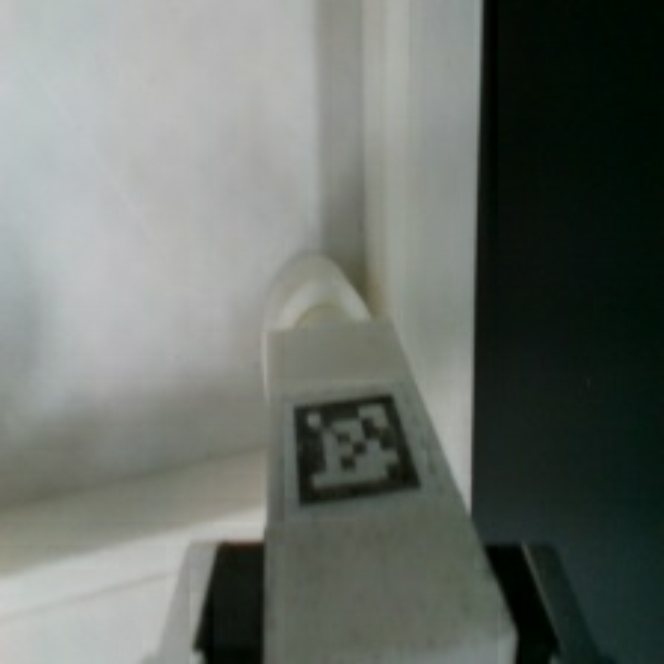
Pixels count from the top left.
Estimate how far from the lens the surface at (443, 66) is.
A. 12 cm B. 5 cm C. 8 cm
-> A.
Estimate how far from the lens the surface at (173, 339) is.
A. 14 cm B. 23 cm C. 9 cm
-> A.
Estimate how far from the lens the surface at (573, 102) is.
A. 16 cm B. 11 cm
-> A.
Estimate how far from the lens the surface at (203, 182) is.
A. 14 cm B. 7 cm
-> A.
